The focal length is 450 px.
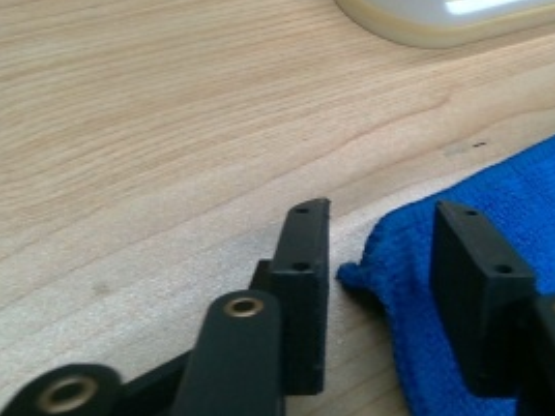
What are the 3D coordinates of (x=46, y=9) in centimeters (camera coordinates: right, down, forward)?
(-7.3, -6.3, 15.4)

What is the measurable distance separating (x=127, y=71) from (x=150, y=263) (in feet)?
0.213

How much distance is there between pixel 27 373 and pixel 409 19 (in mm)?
151

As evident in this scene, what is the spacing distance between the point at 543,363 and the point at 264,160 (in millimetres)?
90

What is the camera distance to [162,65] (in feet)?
0.478

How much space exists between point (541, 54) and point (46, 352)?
19.4 centimetres

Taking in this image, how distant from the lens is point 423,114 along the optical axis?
0.478 ft

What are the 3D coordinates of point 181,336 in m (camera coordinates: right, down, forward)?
(-0.021, 0.029, 0.103)

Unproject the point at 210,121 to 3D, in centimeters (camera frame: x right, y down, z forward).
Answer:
(-1.9, -2.5, 13.5)

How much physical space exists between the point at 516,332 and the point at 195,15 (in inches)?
5.63

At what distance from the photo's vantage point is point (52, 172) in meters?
0.122

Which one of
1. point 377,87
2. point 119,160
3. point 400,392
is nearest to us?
point 400,392

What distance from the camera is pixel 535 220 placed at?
109 mm

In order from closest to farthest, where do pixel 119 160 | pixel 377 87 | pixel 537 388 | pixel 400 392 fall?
pixel 537 388, pixel 400 392, pixel 119 160, pixel 377 87

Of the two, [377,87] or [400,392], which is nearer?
[400,392]

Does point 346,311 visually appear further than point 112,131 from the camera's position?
No

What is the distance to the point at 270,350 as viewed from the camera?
2.32 inches

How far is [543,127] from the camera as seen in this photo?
0.149 meters

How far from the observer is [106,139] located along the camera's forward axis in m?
0.129

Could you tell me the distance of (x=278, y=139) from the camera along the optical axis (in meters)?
0.134

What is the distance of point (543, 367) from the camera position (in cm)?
5.7

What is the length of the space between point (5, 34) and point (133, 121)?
5.1 cm
